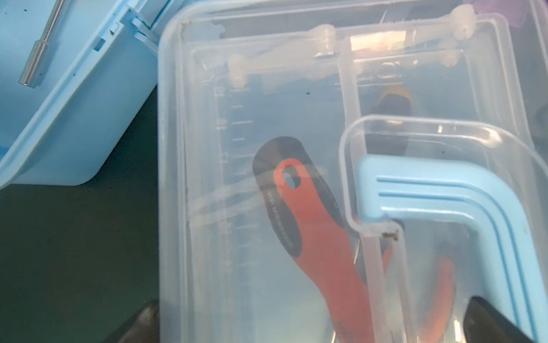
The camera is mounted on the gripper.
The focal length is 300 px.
**Question:** Give me the range from the camera to the spot at x=17, y=30.
**Answer:** ~26 cm

**Question:** camera to the spot at x=15, y=151 distance pls
**Answer:** ~17 cm

**Question:** distance camera the spot at x=56, y=288
**Answer:** ~23 cm

**Question:** Where along the depth axis is the spot at x=109, y=32, counting from the camera?
**Answer:** ~17 cm

